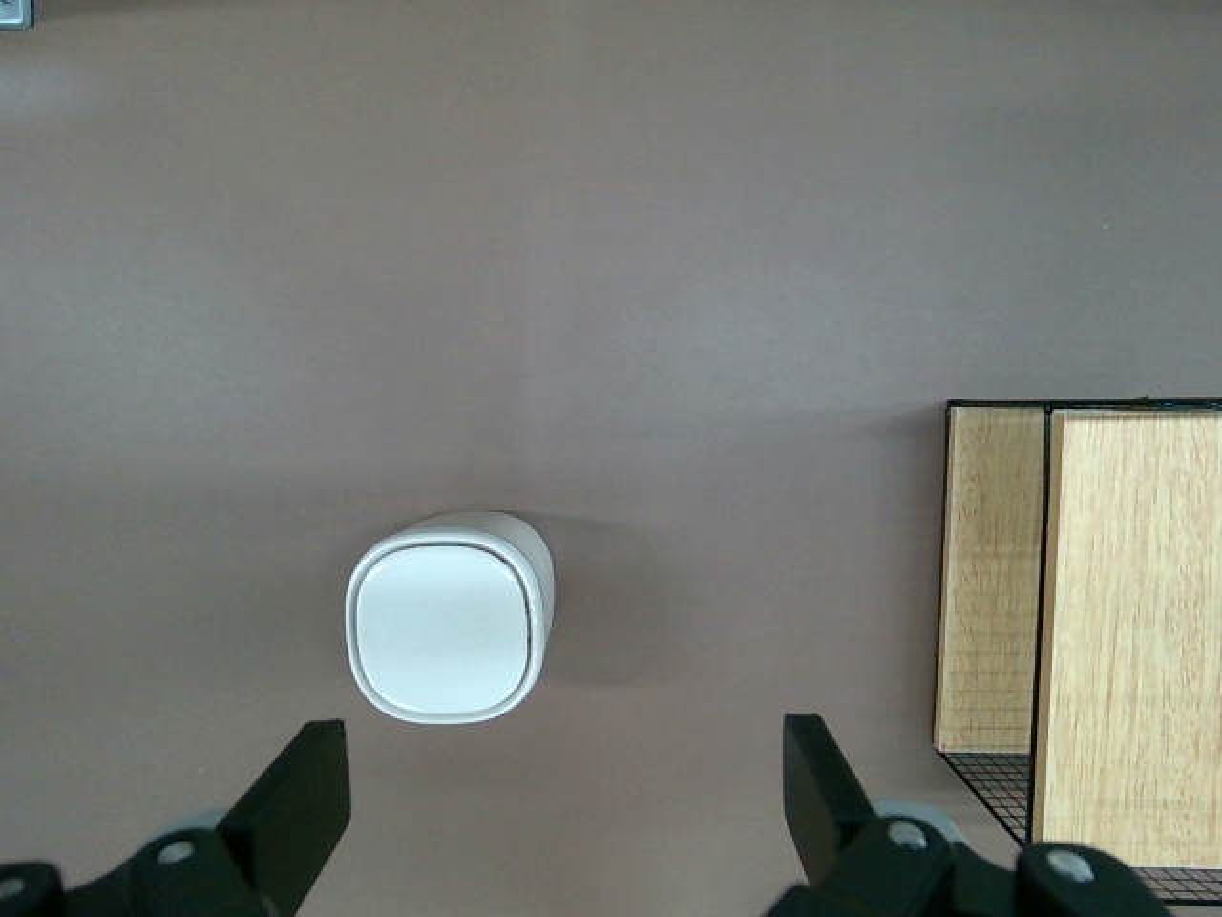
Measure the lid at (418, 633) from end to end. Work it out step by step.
Physical size ≈ 12.4 cm
Edges: (348, 633), (529, 633)
Apparent size = 529 - 348 = 181 px
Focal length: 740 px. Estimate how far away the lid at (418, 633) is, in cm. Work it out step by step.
Distance = focal length · physical size / apparent size = 740 · 12.4 / 181 = 50.7 cm
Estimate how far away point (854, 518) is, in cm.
61.3
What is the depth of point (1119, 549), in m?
0.44
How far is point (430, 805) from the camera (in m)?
0.64
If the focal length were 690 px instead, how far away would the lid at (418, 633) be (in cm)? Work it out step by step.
Distance = focal length · physical size / apparent size = 690 · 12.4 / 181 = 47.3 cm
